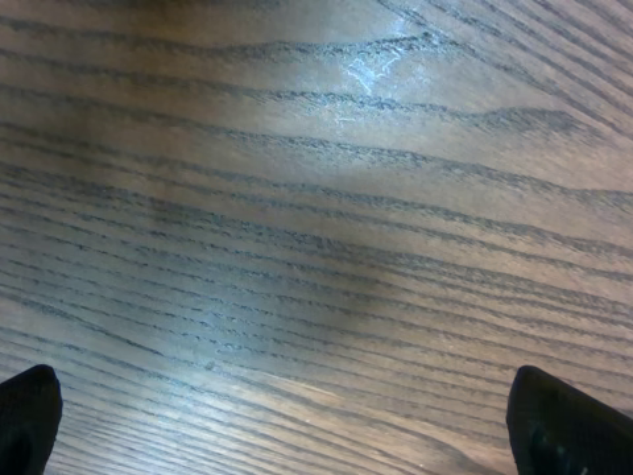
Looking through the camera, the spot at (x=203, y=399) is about 0.153 m away.
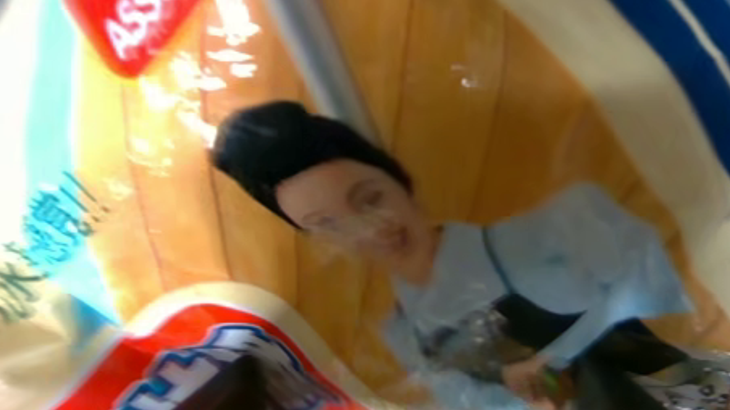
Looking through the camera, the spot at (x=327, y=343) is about 0.084 m away.
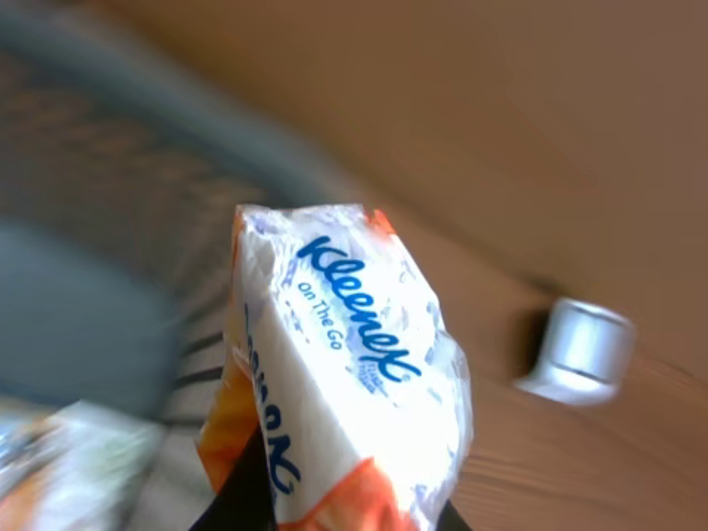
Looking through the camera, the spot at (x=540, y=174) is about 0.558 m away.
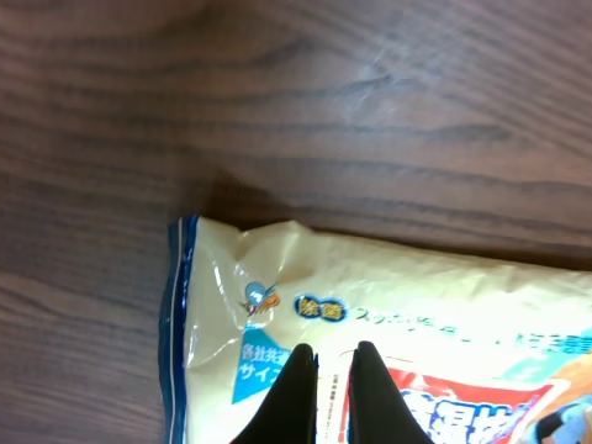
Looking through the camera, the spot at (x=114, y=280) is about 0.168 m away.
